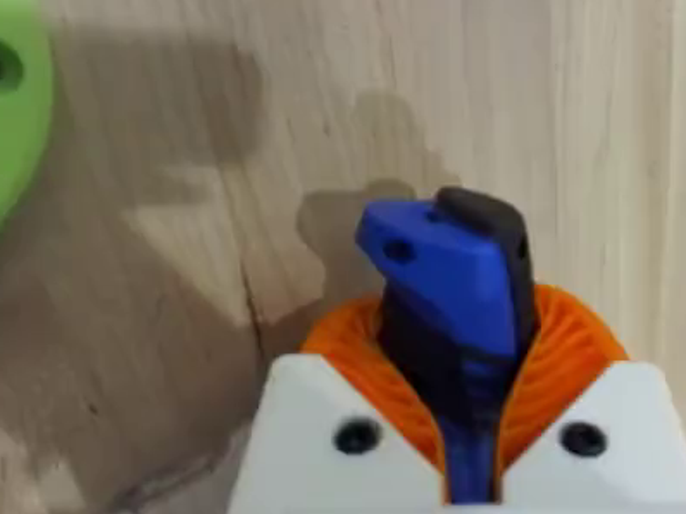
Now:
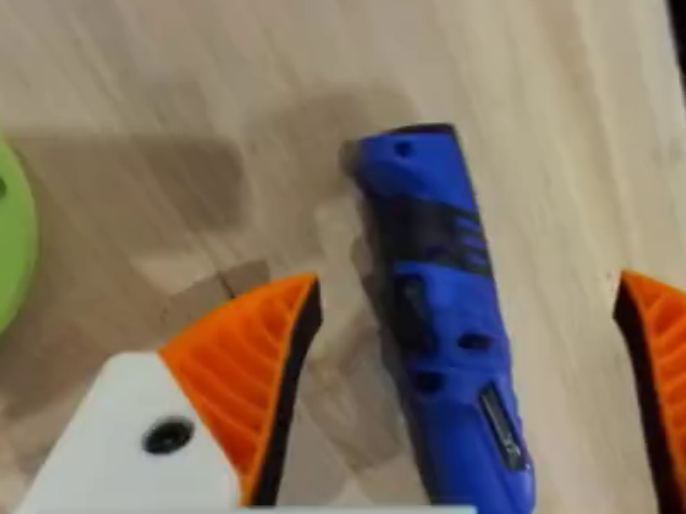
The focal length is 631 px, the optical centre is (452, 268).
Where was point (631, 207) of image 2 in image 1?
[666, 314]
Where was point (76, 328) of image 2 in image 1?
[44, 290]
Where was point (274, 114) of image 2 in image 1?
[361, 99]
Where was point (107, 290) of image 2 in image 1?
[101, 251]
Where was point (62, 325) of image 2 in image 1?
[28, 280]
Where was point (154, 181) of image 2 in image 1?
[202, 133]
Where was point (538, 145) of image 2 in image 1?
[603, 222]
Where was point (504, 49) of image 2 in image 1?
[601, 109]
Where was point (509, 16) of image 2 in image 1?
[614, 77]
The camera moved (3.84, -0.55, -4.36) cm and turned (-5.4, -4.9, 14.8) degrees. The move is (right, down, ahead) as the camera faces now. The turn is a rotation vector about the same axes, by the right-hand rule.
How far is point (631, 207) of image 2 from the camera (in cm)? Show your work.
In image 1: (666, 314)
Lens distortion: small
Corrected for the turn = (666, 314) rotated by (5.4, 4.9, -14.8) degrees = (725, 190)
Shift in x = 725 − 631 = 94 px
Pixels from centre = 725 − 452 = 273 px
Depth = (focal length × move right − pixels from centre × move ahead) ÷ shift = (631 × 3.84 − 273 × (-4.36)) ÷ 94 = (2423.04 − (-1190.28)) ÷ 94 = 3613.32 ÷ 94 = 38.4 cm
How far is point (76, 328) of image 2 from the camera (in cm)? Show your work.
In image 1: (44, 290)
Lens distortion: small
Corrected for the turn = (44, 290) rotated by (5.4, 4.9, -14.8) degrees = (129, 323)
Shift in x = 129 − 76 = 53 px
Pixels from centre = 129 − 452 = -323 px
Depth = (focal length × move right − pixels from centre × move ahead) ÷ shift = (631 × 3.84 − (-323) × (-4.36)) ÷ 53 = (2423.04 − 1408.28) ÷ 53 = 1014.76 ÷ 53 = 19.1 cm
